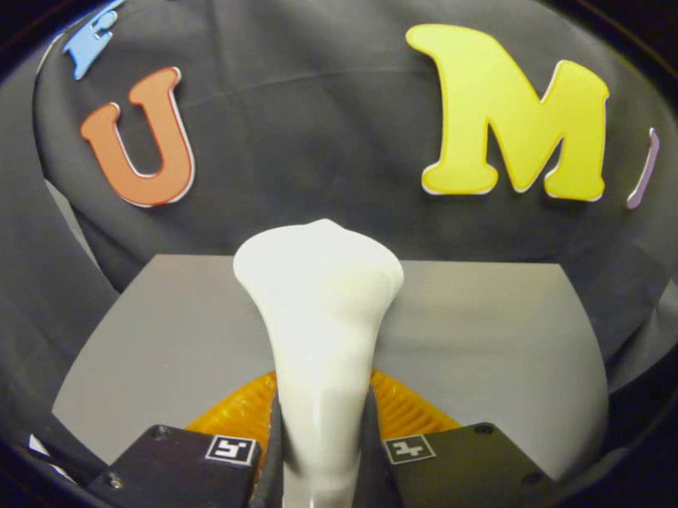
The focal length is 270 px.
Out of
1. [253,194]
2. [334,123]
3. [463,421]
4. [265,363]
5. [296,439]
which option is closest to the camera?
[296,439]

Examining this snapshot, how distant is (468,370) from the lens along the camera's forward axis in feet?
0.484

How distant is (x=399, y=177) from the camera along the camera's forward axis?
352mm

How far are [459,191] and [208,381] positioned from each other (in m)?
0.385

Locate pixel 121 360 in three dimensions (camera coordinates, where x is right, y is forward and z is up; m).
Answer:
(-0.197, 0.159, -0.109)

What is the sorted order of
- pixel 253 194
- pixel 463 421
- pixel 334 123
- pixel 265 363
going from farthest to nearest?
pixel 253 194, pixel 334 123, pixel 265 363, pixel 463 421

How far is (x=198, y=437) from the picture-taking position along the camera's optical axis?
0.056 meters

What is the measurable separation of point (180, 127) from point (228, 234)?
0.779 feet

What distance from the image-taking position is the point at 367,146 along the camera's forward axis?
0.331 m

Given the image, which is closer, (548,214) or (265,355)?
(265,355)

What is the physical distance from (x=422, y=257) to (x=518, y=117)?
1.008 feet

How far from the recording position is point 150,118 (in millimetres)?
292

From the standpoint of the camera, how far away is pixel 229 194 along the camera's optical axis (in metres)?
0.394

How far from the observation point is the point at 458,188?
13.36 inches

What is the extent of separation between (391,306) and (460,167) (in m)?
0.246

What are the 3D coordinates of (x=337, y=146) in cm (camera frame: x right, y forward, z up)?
(-0.1, 33.7, 16.9)

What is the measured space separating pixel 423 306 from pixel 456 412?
0.103 m

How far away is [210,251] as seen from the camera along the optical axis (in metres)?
0.480

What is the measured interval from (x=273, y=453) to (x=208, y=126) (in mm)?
425

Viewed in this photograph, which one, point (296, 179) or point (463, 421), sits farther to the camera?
point (296, 179)

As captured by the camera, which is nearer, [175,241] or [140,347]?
[140,347]

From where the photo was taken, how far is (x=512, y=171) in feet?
0.988

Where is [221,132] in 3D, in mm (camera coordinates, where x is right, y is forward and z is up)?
(-170, 324, 208)
